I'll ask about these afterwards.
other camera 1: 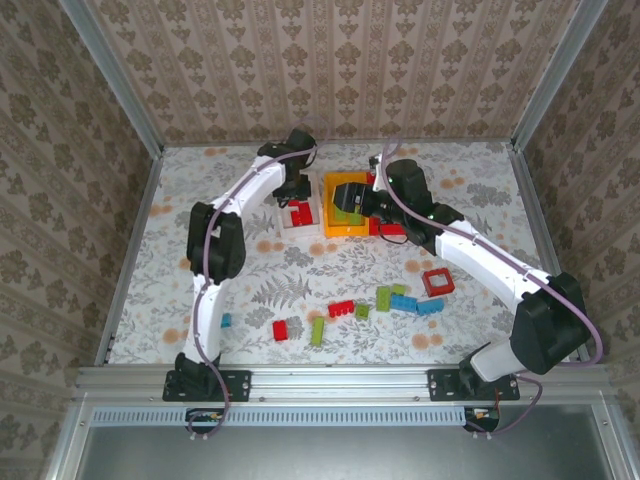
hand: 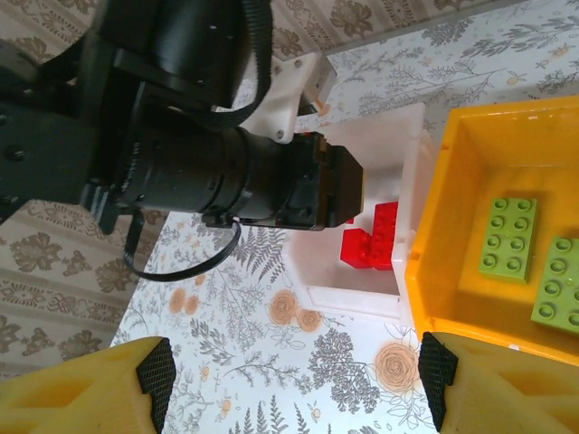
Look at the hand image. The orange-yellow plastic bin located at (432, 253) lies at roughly 0.254 meters from the camera.
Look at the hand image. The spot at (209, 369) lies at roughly 0.442 meters from the camera.
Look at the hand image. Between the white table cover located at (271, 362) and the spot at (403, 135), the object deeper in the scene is the white table cover located at (271, 362).
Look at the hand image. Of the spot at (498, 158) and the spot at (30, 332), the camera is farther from the spot at (30, 332).
